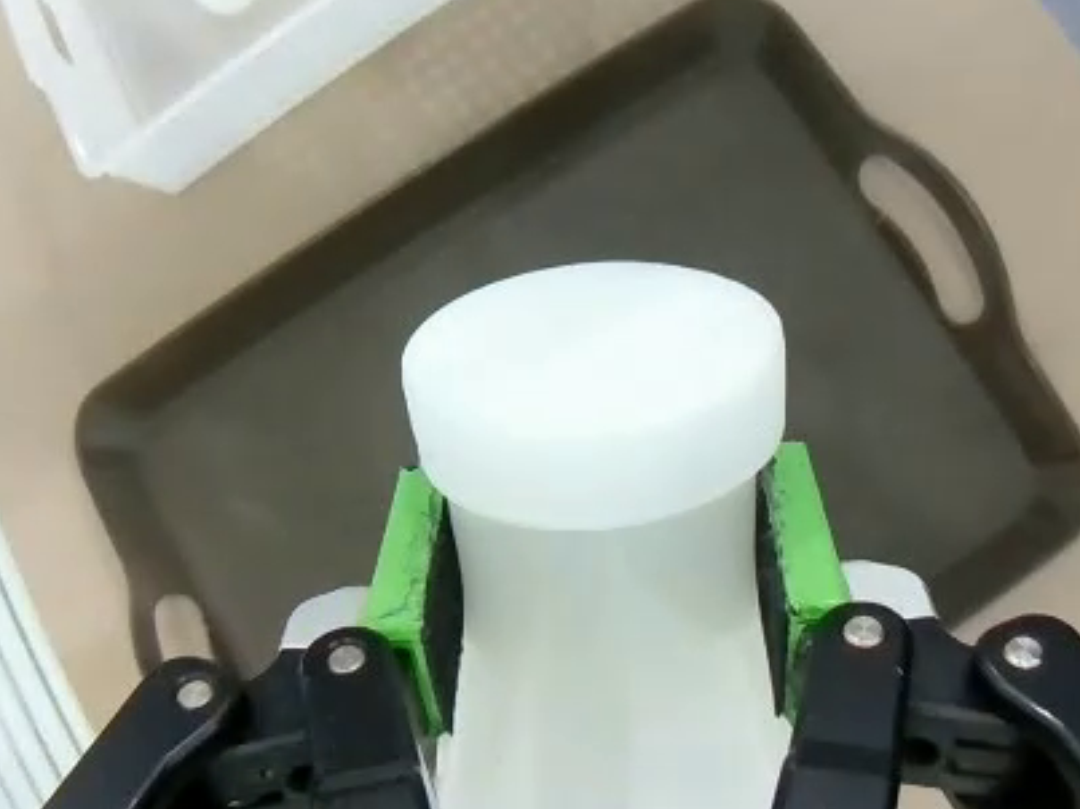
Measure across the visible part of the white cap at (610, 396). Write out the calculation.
Actual size: about 5.1 cm
Endpoints: (406, 396), (783, 396)
Size in the image = 783 - 406 = 377 px
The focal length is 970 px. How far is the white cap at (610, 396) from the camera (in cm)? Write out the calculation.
Distance = focal length * actual size / size in the image = 970 * 5.1 / 377 = 13.1 cm
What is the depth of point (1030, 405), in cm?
38.2
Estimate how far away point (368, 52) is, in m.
0.455
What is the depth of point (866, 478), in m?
0.399
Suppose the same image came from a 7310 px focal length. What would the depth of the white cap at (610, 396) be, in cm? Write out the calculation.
Distance = focal length * actual size / size in the image = 7310 * 5.1 / 377 = 98.9 cm
